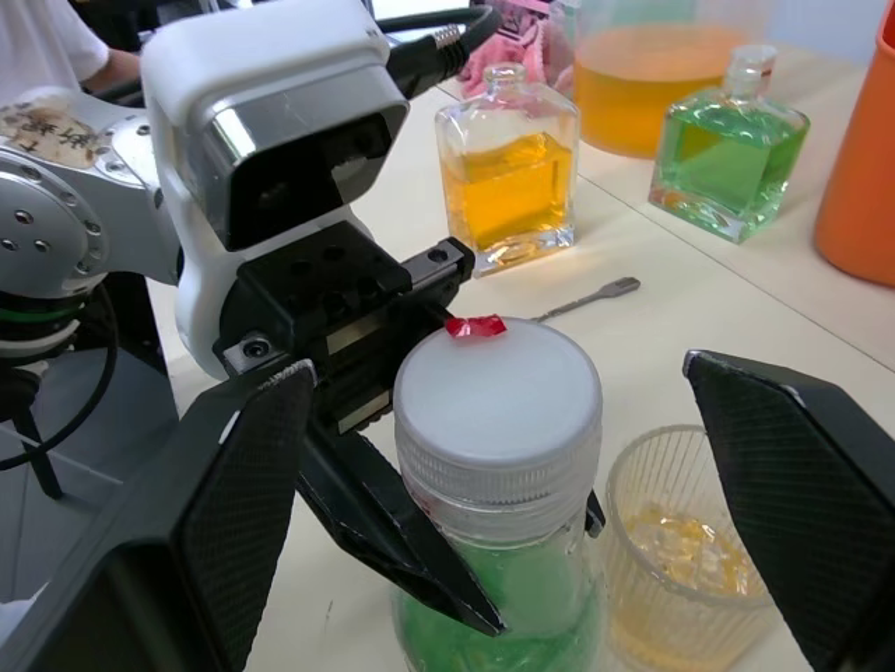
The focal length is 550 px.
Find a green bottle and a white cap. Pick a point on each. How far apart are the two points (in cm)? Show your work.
Green bottle: pixel (732, 143), depth: about 40.4 cm
White cap: pixel (498, 413), depth: about 10.9 cm
Difference in the image plane: about 25.6 cm
Depth difference = 40.4 - 10.9 = 29.5 cm
Total distance = sqrt(difference in the image plane^2 + depth difference^2) = sqrt(25.6^2 + 29.5^2) = 39.1 cm
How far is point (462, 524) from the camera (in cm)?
10.8
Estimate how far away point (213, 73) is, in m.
0.092
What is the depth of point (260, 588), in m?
0.075
